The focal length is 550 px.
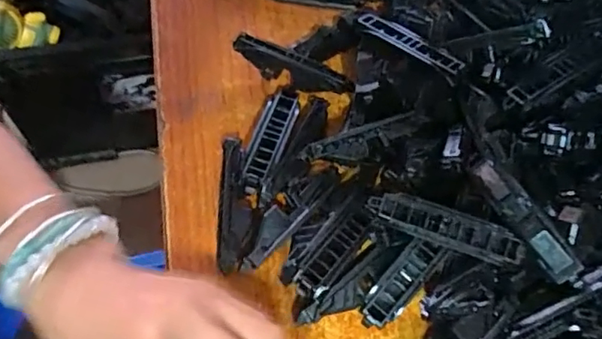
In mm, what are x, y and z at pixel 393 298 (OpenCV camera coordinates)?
(51, 71, 302)

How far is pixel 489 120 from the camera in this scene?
32.2 cm

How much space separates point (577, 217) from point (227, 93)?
0.727ft

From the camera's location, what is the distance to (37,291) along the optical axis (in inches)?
10.65

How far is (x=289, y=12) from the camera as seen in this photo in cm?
40.4

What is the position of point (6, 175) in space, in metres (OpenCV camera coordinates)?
(-0.160, 0.003, 0.300)

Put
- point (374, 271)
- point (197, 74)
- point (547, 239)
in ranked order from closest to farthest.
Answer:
point (547, 239) → point (374, 271) → point (197, 74)

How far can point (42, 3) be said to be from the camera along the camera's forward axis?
0.777 meters

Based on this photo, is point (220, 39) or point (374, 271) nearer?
point (374, 271)

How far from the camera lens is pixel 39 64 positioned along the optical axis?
2.418ft

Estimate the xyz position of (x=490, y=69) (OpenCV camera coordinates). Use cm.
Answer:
(11.2, -5.9, 32.7)

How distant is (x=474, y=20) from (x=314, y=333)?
224 millimetres

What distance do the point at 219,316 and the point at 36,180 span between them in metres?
0.136

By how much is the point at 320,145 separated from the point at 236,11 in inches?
5.72

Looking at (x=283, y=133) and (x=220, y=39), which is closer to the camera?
(x=283, y=133)

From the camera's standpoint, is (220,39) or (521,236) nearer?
(521,236)

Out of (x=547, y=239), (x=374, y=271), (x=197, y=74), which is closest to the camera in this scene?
(x=547, y=239)

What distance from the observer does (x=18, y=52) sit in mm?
714

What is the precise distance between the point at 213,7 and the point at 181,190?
0.147m

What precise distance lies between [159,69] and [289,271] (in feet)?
0.538

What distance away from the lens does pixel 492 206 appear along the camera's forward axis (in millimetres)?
296

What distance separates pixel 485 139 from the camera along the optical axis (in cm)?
31.9

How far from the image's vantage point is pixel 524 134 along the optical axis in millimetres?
307
